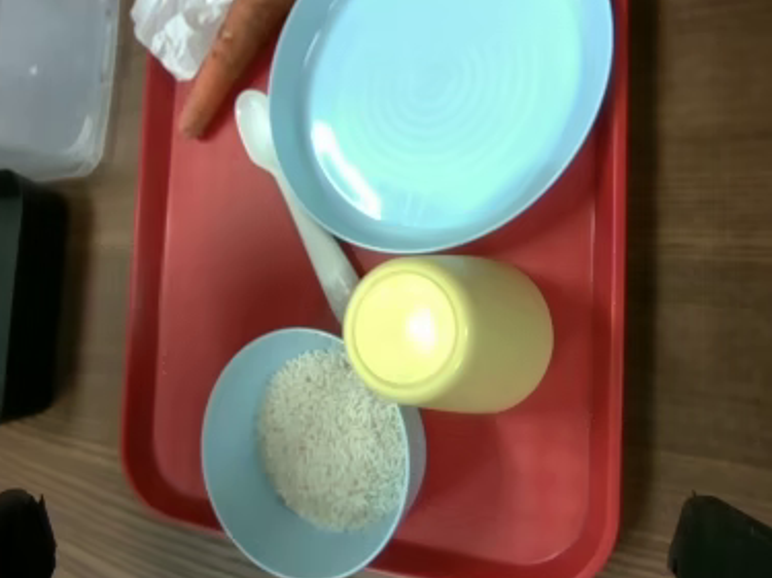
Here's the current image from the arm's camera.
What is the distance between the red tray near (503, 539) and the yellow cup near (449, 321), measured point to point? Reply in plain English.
Looks like 131mm.

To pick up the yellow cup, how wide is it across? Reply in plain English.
I'd say 57mm.

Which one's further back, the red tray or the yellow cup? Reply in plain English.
The red tray, by depth.

